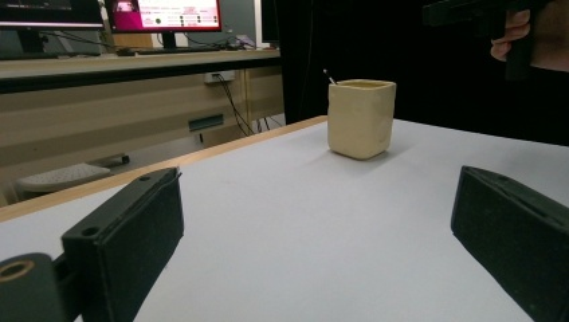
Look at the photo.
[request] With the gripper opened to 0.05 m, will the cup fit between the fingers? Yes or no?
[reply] no
